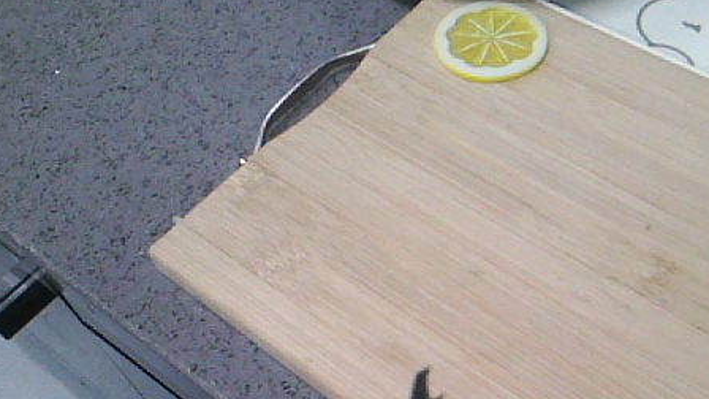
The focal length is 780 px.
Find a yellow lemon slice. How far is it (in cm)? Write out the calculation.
Location: (492, 41)
Edge pixels: (434, 41), (546, 41)
Apparent size = 546 − 434 = 112 px
Actual size ≈ 5.8 cm
Depth = focal length × actual size / apparent size = 780 × 5.8 / 112 = 40.4 cm
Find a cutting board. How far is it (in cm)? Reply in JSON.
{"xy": [636, 268], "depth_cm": 33.1}
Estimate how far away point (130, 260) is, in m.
0.365
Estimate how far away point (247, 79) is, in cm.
42.6
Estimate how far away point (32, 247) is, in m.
0.372
